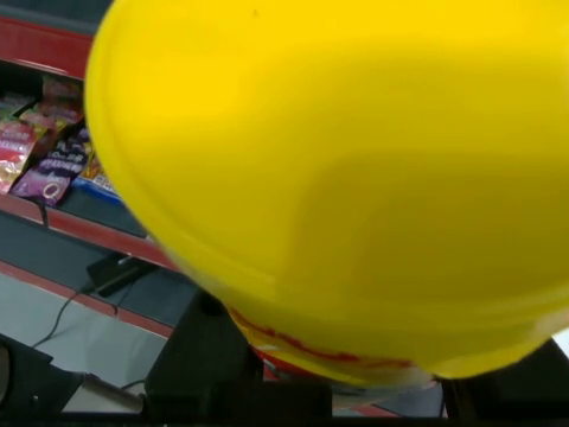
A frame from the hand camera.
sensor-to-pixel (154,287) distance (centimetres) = 111
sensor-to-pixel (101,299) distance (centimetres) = 111
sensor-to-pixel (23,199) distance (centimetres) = 80
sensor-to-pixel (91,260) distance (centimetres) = 120
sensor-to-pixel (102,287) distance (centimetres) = 110
